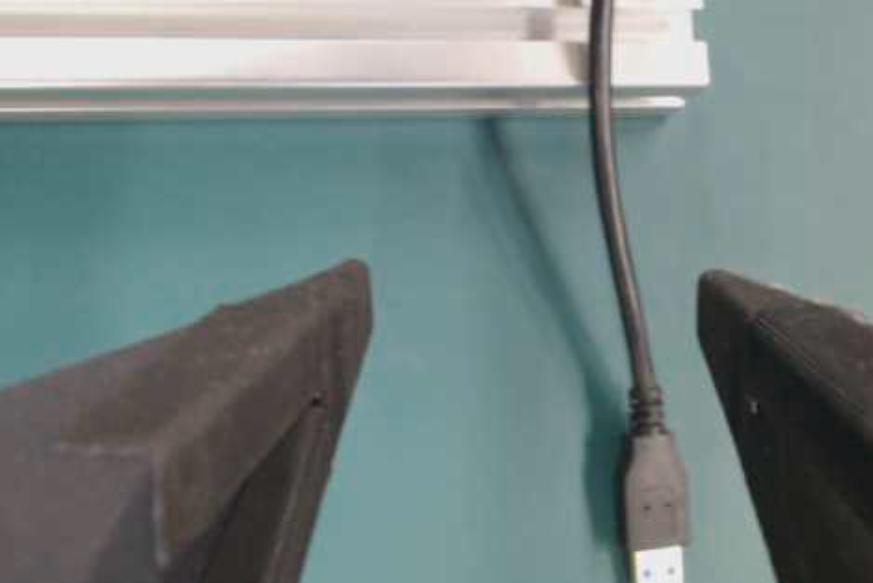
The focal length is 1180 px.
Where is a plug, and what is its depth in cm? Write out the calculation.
Pixel: (658, 481)
Opposite edges: (627, 517), (688, 514)
Apparent size = sqrt((688 - 627)^2 + (517 - 514)^2) = 61 px
Actual size ≈ 1.5 cm
Distance = focal length * actual size / apparent size = 1180 * 1.5 / 61 = 29.0 cm
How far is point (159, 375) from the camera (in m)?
0.108
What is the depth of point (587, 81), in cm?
27.5
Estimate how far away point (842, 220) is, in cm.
31.2
